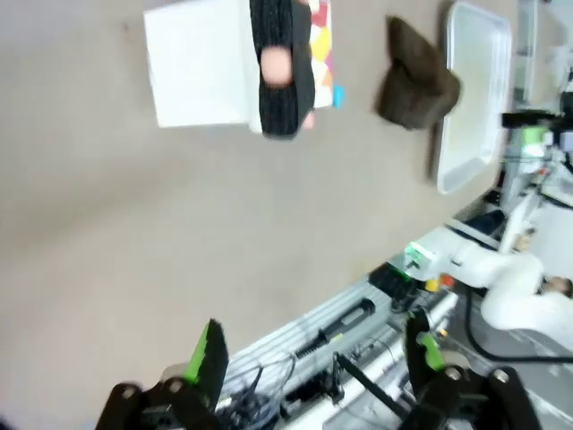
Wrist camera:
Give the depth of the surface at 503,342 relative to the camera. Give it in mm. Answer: approximately 2823 millimetres
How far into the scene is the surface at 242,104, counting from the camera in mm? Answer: approximately 232 millimetres
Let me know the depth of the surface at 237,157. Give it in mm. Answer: approximately 320 millimetres
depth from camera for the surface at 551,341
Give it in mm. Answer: approximately 2645 millimetres
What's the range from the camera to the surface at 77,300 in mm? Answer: approximately 272 millimetres
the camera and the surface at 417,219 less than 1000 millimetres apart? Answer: yep
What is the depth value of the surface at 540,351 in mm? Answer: approximately 2594 millimetres
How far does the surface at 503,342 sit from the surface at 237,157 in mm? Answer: approximately 3761 millimetres
